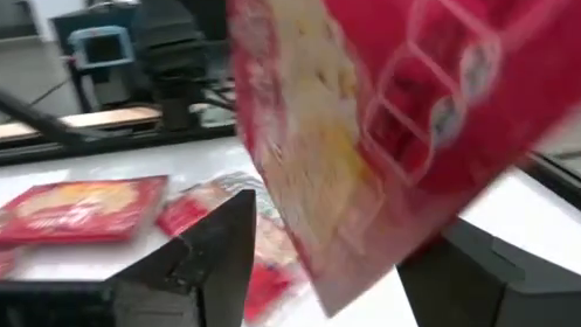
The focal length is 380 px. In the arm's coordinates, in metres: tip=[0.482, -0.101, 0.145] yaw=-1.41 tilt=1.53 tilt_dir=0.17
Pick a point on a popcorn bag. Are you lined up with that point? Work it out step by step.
Popcorn bag: pixel (428, 36)
Going straight down, the gripper lands at: (319, 202)
Gap right in the image ≈ 0.017 m
Gap up in the image ≈ -0.032 m (as if seen from straight overhead; perspective puts the point's pixel above the landing spot)
Image right, in the arm's axes = (cos(yaw), sin(yaw)) = (cos(-1.41), sin(-1.41)) = (0.160, -0.987)
Image up, in the arm's axes = (-sin(yaw), cos(yaw)) = (0.987, 0.160)
Move = gap right * image right + gap up * image up = 0.017 * (0.160, -0.987) + (-0.032) * (0.987, 0.160) = (-0.029, -0.022) m
Target = tip + move = (0.482, -0.101) + (-0.029, -0.022) = (0.453, -0.123) m
Length of the move = sqrt((-0.029)^2 + (-0.022)^2) = 0.036 m
Lined up (within 0.02 m)? 0.036 >= 0.02, so no
